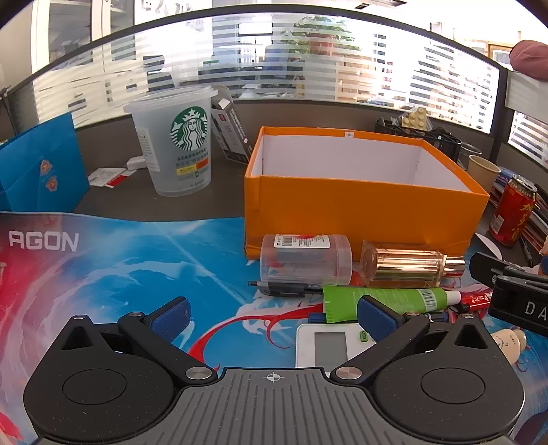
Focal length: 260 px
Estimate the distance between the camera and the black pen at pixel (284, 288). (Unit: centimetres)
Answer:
approximately 23.5 centimeters
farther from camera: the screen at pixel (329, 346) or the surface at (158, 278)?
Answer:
the surface at (158, 278)
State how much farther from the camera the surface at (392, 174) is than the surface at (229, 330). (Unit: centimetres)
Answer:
approximately 20.0 centimeters
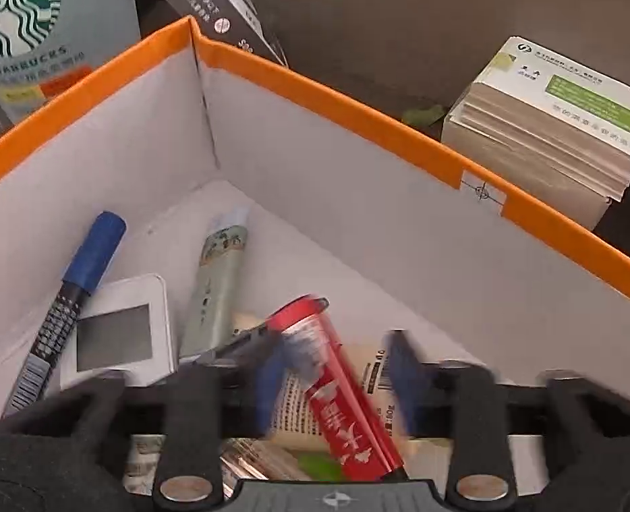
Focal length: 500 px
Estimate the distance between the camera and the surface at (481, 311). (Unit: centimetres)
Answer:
approximately 17.7 centimeters
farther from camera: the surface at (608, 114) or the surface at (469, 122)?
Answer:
the surface at (469, 122)
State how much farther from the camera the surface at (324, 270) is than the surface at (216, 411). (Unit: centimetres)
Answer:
approximately 15.4 centimeters
